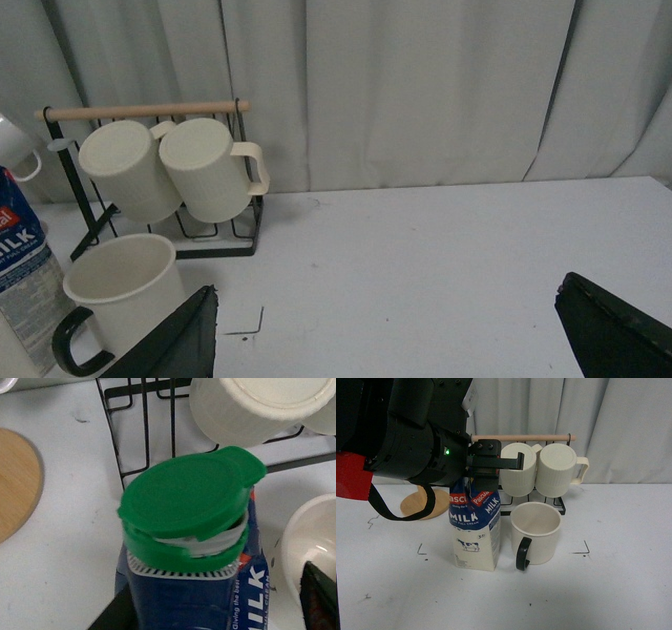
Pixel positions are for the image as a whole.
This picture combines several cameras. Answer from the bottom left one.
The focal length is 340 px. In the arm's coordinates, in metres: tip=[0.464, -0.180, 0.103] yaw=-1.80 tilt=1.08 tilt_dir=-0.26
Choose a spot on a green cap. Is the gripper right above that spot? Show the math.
Green cap: at (187, 497)
Spot straight below the gripper: (221, 563)
Gap right in the picture ≈ -0.012 m
Gap up in the picture ≈ 0.002 m
Picture right, in the arm's axes = (cos(yaw), sin(yaw)) = (cos(-1.80), sin(-1.80)) = (-0.227, -0.974)
Picture up, in the arm's axes = (-sin(yaw), cos(yaw)) = (0.974, -0.227)
Move = gap right × picture right + gap up × picture up = -0.012 × (-0.227, -0.974) + 0.002 × (0.974, -0.227) = (0.005, 0.011) m
Goal = tip + move = (0.464, -0.180) + (0.005, 0.011) = (0.469, -0.169) m
Length of the move = √(0.005² + 0.011²) = 0.012 m
Lined up (within 0.02 m)? 0.012 < 0.02, so yes
